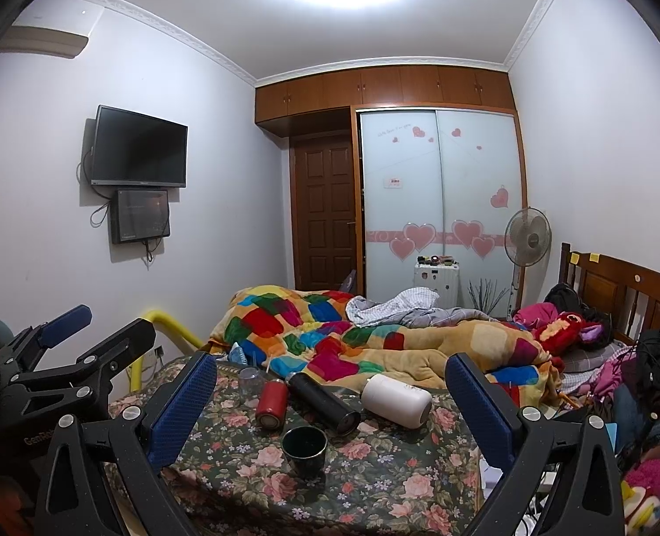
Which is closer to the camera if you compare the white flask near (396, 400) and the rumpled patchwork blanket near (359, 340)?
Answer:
the white flask
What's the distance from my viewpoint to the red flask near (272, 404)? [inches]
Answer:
19.5 inches
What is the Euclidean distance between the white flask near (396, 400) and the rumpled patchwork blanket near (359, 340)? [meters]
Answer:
0.568 meters
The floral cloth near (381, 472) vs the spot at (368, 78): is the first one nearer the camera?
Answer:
yes
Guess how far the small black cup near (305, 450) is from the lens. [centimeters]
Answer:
38.3 centimeters
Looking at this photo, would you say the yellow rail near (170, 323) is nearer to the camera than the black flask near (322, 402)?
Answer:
no
